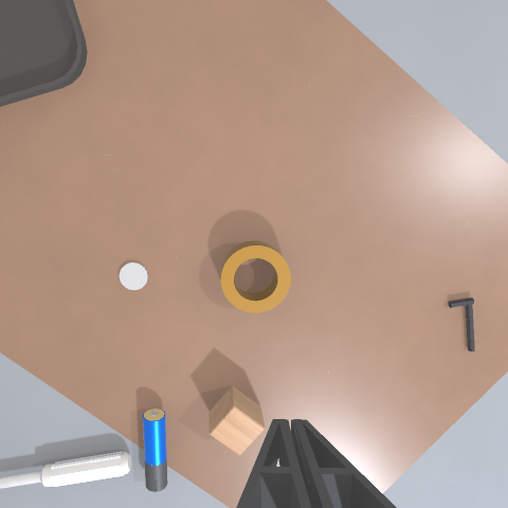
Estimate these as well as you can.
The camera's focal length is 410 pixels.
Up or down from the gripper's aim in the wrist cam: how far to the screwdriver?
164 millimetres down
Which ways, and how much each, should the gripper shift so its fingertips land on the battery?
75 millimetres left, 141 millimetres down and 192 millimetres forward
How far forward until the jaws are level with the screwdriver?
193 millimetres
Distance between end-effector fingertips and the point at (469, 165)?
275 millimetres
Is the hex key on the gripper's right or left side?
right
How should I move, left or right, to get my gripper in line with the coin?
left
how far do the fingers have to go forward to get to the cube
181 millimetres
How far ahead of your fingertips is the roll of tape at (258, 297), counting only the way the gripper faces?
196 millimetres
